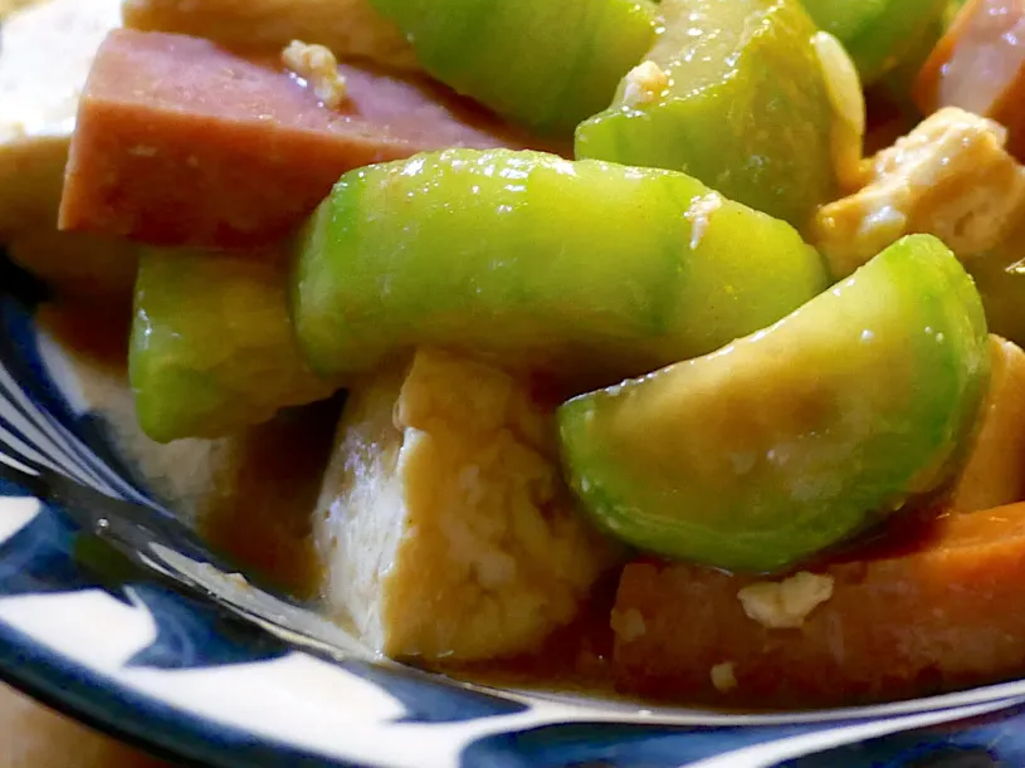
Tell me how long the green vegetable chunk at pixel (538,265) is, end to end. 4.9 cm
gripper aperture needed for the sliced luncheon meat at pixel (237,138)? 2.0 cm
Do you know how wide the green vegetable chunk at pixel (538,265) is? 2.0 cm
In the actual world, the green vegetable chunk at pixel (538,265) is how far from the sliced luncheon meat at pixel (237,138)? 3.6 cm
